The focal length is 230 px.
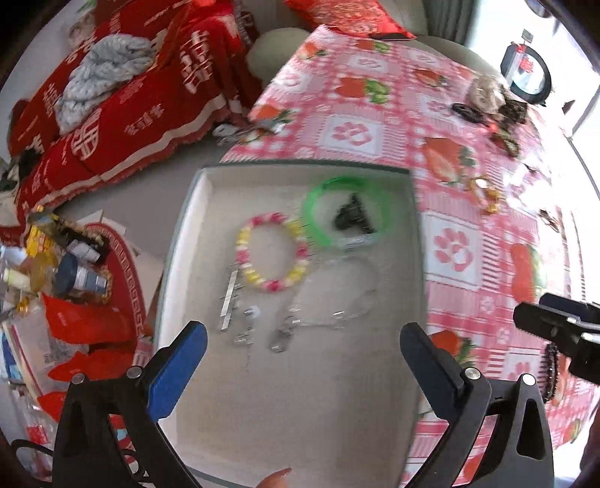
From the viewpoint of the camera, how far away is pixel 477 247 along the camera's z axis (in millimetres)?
192

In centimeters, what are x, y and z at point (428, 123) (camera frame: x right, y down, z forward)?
(17.7, -18.8, 25.1)

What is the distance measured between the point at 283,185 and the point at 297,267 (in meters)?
0.087

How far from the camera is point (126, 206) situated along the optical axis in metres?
0.939

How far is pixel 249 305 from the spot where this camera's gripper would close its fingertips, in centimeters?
7.4

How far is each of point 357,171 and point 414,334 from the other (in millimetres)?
157

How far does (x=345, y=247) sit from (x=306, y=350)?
9.2 cm

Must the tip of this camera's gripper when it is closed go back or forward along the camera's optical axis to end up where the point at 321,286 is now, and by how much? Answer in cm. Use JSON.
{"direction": "forward", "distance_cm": 5.9}

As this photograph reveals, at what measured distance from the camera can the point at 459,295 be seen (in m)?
0.180

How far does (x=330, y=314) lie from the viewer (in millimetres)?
182

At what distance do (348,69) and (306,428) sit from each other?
1.675 ft

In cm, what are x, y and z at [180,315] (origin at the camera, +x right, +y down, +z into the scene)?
(-11.4, 5.4, 18.9)

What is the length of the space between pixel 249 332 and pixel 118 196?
1330 mm

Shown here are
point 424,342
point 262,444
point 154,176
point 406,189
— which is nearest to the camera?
point 424,342

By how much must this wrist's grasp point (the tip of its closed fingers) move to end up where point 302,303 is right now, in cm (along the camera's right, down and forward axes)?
(0.0, 0.4, 5.6)

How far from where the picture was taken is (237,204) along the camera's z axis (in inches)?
8.78

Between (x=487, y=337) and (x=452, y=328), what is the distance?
0.158 ft

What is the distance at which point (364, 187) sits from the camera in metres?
0.209

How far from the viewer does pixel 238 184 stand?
0.740 feet

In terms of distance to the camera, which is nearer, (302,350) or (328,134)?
(302,350)

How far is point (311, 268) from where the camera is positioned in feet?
0.639

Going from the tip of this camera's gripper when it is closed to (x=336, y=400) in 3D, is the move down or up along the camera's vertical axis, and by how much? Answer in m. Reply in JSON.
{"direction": "down", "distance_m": 0.081}

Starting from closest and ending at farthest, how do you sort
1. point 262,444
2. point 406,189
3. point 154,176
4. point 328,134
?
1. point 262,444
2. point 406,189
3. point 328,134
4. point 154,176

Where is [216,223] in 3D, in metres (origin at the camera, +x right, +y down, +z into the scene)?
(-0.086, -0.033, 0.219)

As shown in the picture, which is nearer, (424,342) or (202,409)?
(424,342)

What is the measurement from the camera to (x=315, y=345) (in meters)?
0.175

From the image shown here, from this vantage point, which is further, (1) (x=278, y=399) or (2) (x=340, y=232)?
(2) (x=340, y=232)
